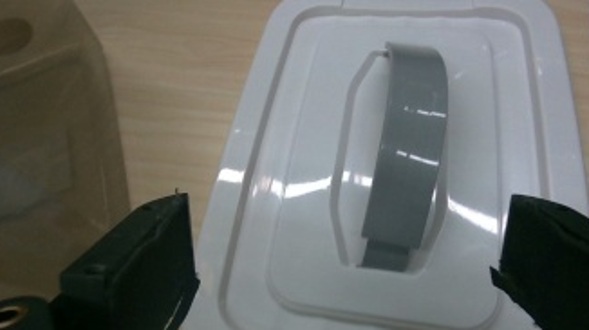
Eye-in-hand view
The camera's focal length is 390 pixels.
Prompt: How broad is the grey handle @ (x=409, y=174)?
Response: 2.5 cm

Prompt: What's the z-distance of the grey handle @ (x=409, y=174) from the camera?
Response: 15.6 cm

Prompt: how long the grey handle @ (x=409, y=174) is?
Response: 10.3 cm

